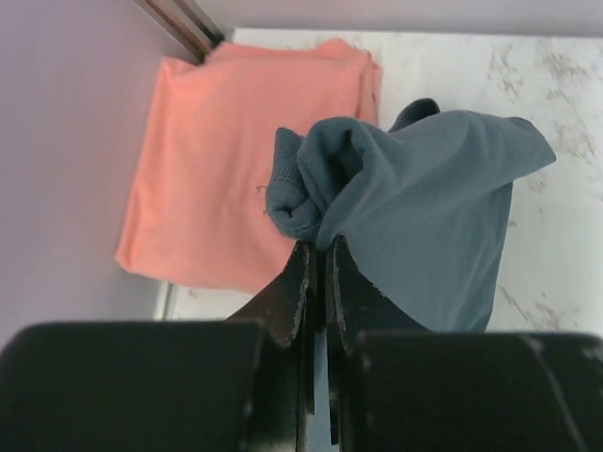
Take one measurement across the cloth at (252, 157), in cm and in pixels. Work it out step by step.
True size: about 23.2 cm
Endpoints: (222, 287), (278, 50)
Apparent size = sqrt((278 - 222)^2 + (287 - 50)^2) = 244 px
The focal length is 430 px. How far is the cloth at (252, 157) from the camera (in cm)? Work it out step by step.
Depth = focal length * true size / apparent size = 430 * 23.2 / 244 = 40.9 cm
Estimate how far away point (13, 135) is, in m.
0.293
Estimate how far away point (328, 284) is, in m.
0.100
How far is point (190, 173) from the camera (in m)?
0.407
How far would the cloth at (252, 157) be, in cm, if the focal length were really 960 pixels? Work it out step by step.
Depth = focal length * true size / apparent size = 960 * 23.2 / 244 = 91.3 cm
